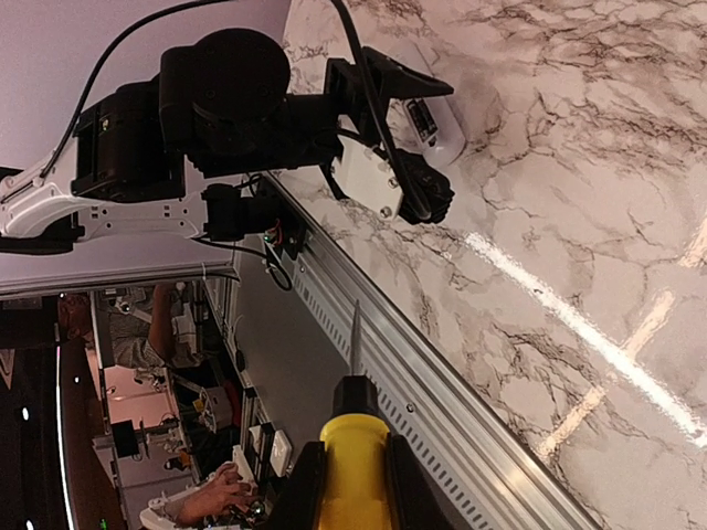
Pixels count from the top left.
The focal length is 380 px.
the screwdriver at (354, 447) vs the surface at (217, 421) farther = The surface at (217, 421)
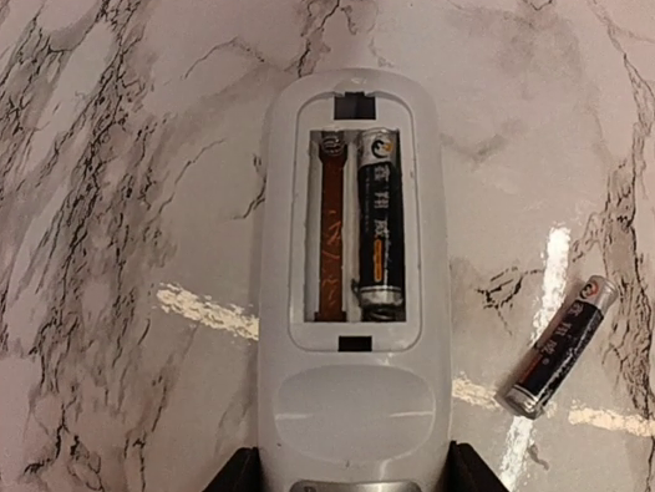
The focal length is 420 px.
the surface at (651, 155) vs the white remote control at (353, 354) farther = The surface at (651, 155)
